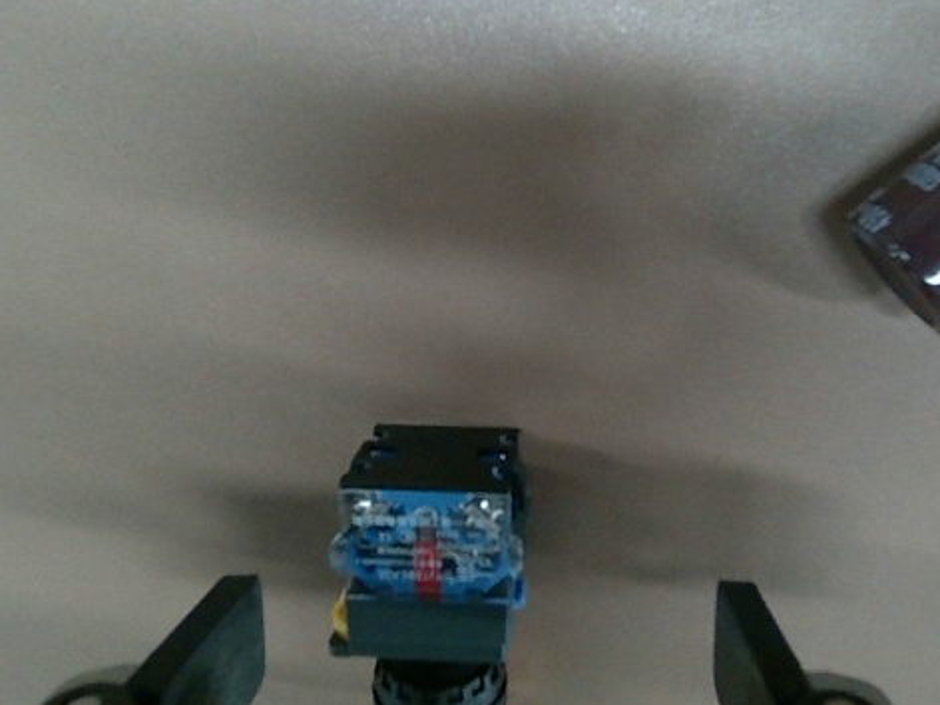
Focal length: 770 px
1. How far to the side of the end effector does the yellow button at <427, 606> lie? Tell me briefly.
Close to 1.3 centimetres to the left.
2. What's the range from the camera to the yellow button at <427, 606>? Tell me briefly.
Depth: 14.9 centimetres.
